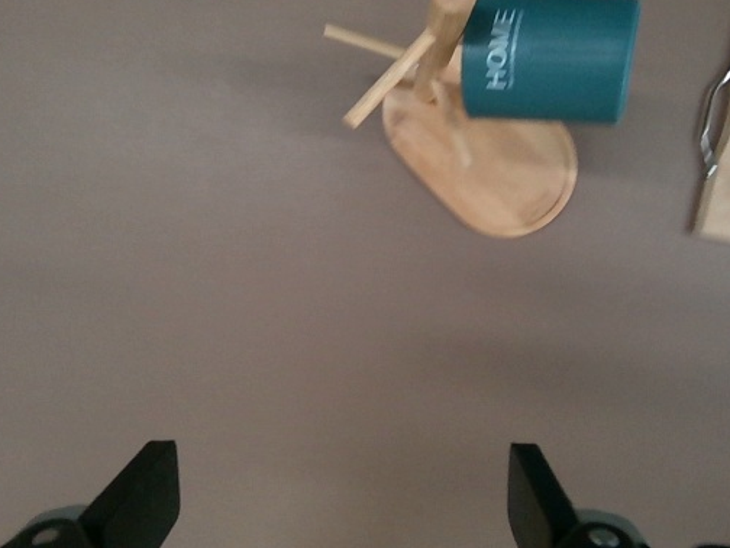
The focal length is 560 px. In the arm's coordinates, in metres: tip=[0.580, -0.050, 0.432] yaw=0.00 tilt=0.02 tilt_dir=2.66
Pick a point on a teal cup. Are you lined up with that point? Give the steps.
Teal cup: pixel (545, 54)
Where the gripper would land: (376, 290)
Gap right in the image ≈ 0.109 m
Gap up in the image ≈ 0.170 m
Image right, in the arm's axes = (cos(yaw), sin(yaw)) = (cos(0.00), sin(0.00)) = (1.000, 0.000)
Image up, in the arm's axes = (-sin(yaw), cos(yaw)) = (0.000, 1.000)
Move = gap right · image right + gap up · image up = 0.109 · (1.000, 0.000) + 0.170 · (0.000, 1.000) = (0.109, 0.170) m
New position = tip + move = (0.580, -0.050) + (0.109, 0.170) = (0.689, 0.120) m
Length of the move = √(0.109² + 0.170²) = 0.202 m
Lined up (within 0.02 m)? 0.202 ≥ 0.02, so no
